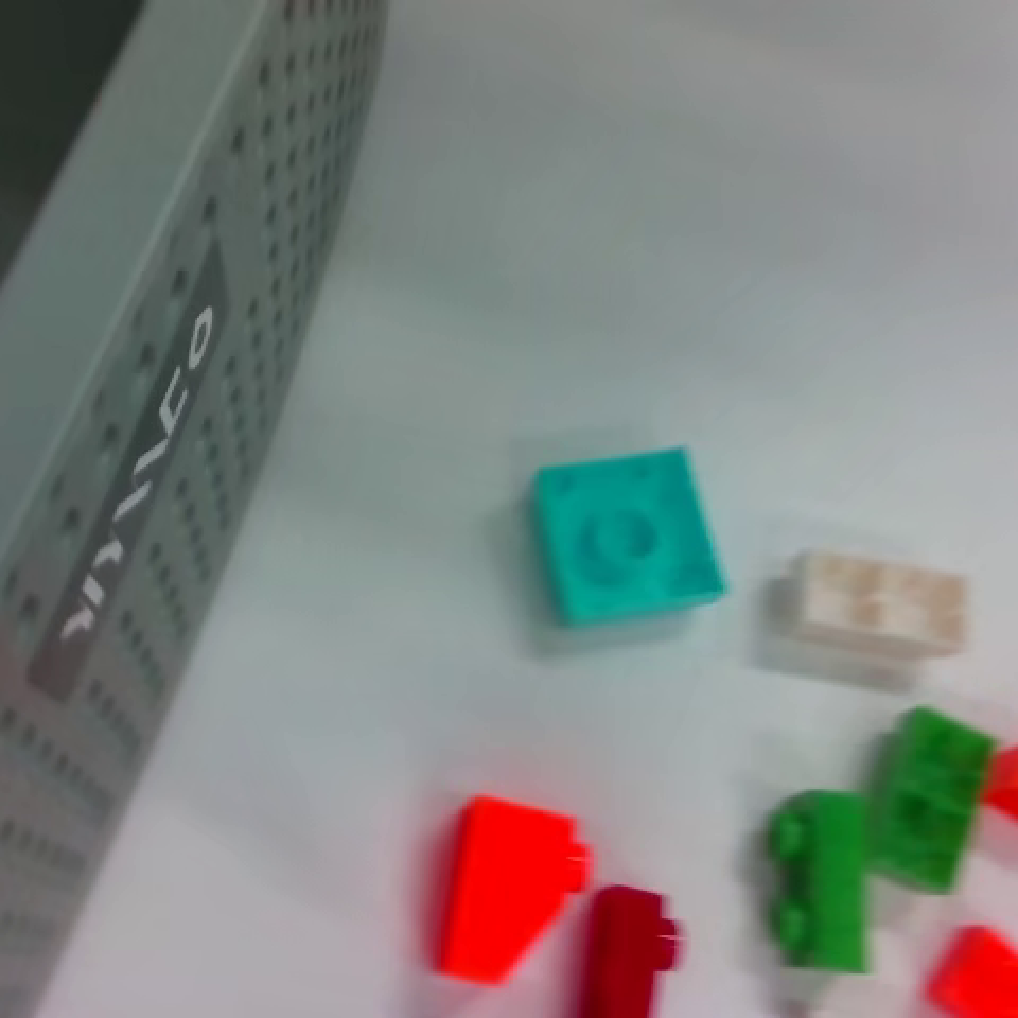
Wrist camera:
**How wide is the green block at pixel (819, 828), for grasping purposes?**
1.5 centimeters

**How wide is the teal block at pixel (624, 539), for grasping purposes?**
3.3 centimeters

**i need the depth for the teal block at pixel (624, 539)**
25.9 centimeters

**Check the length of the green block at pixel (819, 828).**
3.0 centimeters

